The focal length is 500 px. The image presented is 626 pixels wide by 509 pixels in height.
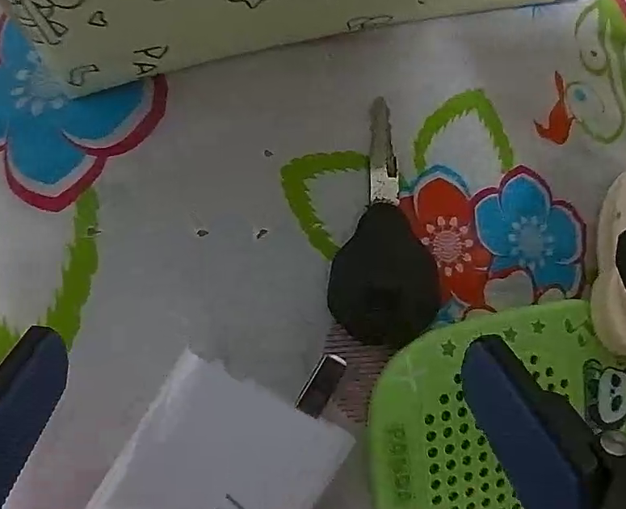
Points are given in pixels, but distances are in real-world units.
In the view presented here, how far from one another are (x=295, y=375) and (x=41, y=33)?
11.5cm

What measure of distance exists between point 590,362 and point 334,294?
80mm

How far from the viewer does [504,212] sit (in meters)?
0.145

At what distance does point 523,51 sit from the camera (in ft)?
0.518

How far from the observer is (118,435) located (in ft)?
0.417

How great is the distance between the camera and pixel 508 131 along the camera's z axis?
0.151 meters

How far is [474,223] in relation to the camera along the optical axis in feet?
0.473

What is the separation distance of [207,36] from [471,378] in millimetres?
115

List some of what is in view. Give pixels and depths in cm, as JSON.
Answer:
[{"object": "white charger", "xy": [224, 477], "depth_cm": 10.3}]

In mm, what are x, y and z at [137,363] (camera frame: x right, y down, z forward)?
(-48, 32, 131)

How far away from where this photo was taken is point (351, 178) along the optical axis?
14.5 cm

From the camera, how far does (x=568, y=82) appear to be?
0.157 meters

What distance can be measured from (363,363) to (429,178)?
0.190 feet

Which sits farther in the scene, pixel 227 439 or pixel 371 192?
pixel 371 192

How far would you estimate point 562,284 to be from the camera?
0.142 metres

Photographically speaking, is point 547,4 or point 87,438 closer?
point 87,438

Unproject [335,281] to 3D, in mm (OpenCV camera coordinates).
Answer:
(6, 7, 134)

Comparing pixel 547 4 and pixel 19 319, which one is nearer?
pixel 19 319
